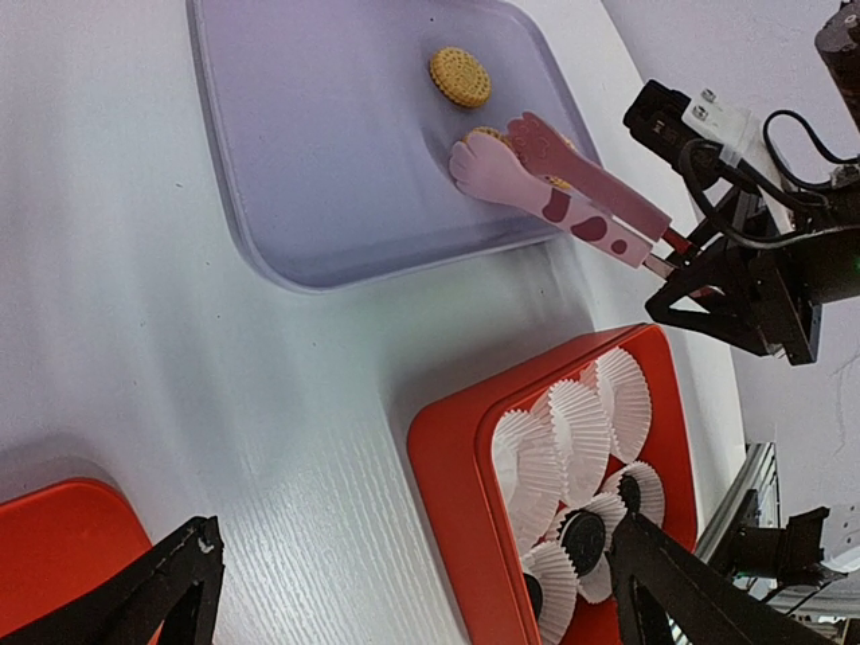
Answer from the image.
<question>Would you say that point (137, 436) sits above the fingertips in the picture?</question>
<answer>Yes.</answer>
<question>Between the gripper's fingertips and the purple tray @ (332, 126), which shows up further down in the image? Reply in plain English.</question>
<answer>In the image, the gripper's fingertips appear further down.</answer>
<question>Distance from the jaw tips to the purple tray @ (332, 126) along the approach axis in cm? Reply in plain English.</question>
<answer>19.1 centimeters more.</answer>
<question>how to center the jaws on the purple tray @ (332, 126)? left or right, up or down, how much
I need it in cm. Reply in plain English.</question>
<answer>Correction is 4.6 centimeters to the left and 8.1 centimeters up.</answer>
